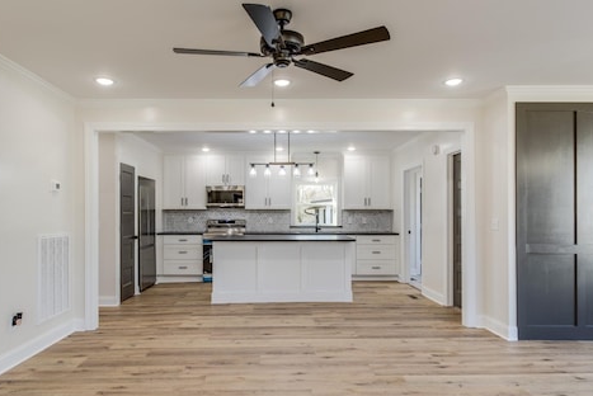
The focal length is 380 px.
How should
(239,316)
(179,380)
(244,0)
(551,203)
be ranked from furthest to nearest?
1. (239,316)
2. (551,203)
3. (179,380)
4. (244,0)

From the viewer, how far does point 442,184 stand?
5.18m

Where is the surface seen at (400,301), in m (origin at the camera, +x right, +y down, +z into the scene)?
(1.45, 1.45, 5.35)

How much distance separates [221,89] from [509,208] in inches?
120

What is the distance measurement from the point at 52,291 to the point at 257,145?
404 cm

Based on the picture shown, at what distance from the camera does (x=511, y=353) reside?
339 centimetres

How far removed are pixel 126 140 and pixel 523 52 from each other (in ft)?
16.1

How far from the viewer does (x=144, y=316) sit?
178 inches

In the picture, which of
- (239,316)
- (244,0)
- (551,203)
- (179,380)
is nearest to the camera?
(244,0)

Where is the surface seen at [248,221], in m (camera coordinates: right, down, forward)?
(-0.95, 0.47, 7.45)

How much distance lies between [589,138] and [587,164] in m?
0.25

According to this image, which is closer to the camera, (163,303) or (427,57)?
(427,57)

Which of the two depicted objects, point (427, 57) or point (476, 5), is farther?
point (427, 57)

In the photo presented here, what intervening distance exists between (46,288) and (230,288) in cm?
229

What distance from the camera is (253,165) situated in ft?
22.2

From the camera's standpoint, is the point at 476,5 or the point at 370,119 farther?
the point at 370,119

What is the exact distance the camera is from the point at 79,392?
2562mm

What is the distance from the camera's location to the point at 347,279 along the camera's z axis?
5324 mm

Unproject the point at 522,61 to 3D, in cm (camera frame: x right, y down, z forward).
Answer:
(182, -109, 317)

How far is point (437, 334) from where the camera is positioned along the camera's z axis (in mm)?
3897

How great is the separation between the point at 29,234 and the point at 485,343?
428 centimetres

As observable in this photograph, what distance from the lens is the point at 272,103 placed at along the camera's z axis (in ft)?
12.8

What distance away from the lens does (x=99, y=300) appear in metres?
5.08
